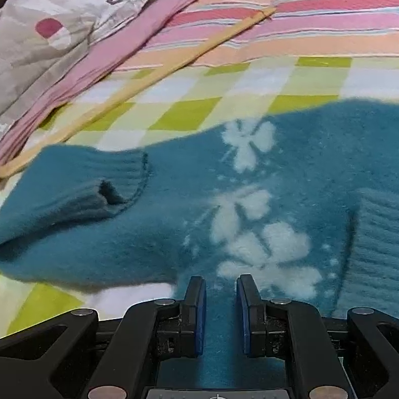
1. What distance is the thin wooden stick at (138, 81) from the camera at, in centimeters?
44.3 cm
2. Find the depth of point (386, 171). Use centimeters.
19.7 cm
3. Is point (214, 73) further away from the camera than point (341, 217)? True or false?
true
4. In terms of distance to the camera, which is greater: point (245, 207) or point (110, 40)?
point (110, 40)
5. Assess if point (48, 291) is at a larger distance from the camera than point (217, 224). True or false?
true
